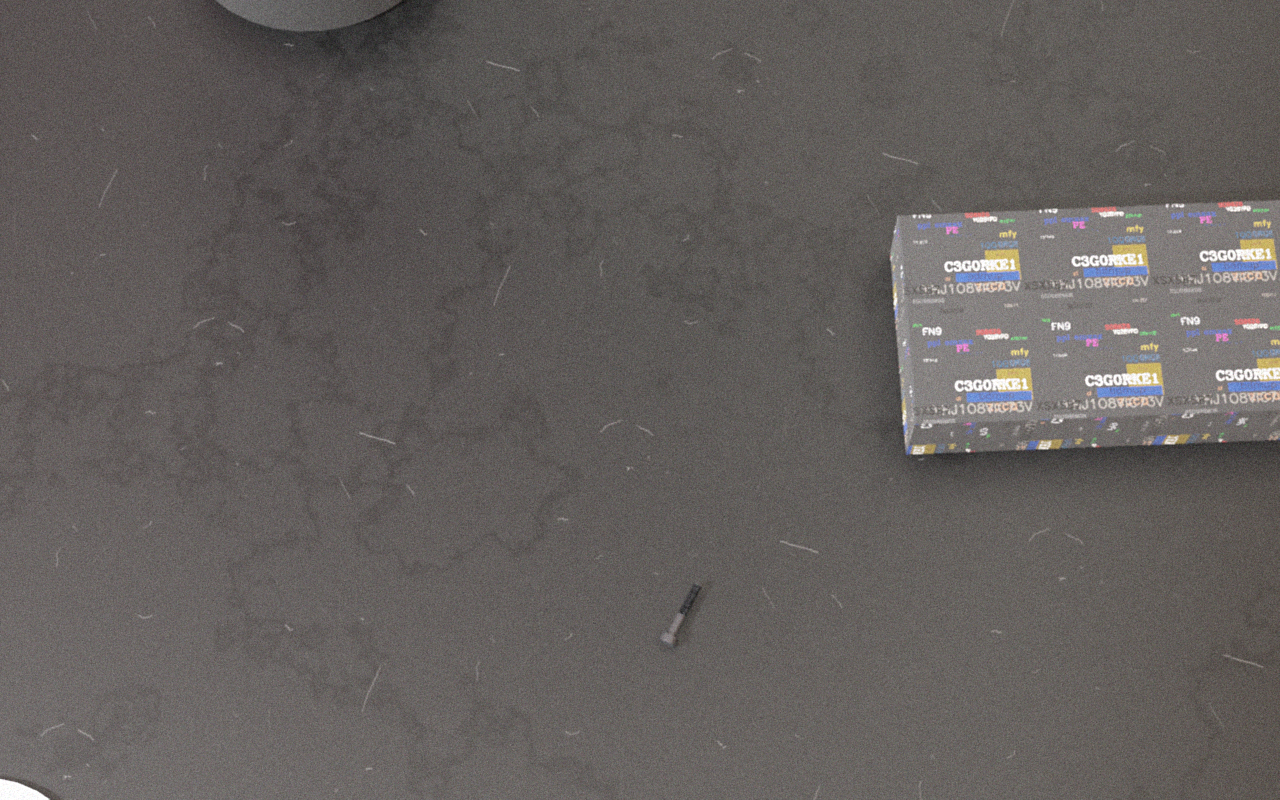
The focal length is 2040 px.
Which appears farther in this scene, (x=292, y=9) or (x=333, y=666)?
(x=292, y=9)

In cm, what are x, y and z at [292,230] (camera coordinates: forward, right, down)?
(87.8, -15.0, -7.3)

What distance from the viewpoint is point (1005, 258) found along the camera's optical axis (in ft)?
2.692

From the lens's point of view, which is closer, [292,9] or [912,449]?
[912,449]

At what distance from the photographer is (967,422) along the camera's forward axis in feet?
2.620

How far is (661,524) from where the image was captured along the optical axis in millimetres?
828

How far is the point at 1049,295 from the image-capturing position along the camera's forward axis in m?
0.815

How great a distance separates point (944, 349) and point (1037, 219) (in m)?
0.069

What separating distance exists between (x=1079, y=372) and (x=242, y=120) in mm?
377

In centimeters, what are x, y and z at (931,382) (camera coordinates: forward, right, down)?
(80.4, 11.5, -0.7)

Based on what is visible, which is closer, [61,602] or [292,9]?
[61,602]

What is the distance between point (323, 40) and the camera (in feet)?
2.982

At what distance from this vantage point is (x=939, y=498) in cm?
82.8

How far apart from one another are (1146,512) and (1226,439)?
1.78 inches

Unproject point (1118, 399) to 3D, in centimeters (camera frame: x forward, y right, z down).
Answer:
(79.9, 18.7, 0.0)

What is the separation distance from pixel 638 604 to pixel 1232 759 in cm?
23.8

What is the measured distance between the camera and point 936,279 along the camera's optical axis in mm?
819

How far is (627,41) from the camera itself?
2.965ft

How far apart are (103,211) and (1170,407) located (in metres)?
0.456

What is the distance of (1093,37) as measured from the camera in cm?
89.7

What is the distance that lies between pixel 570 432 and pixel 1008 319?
184 millimetres
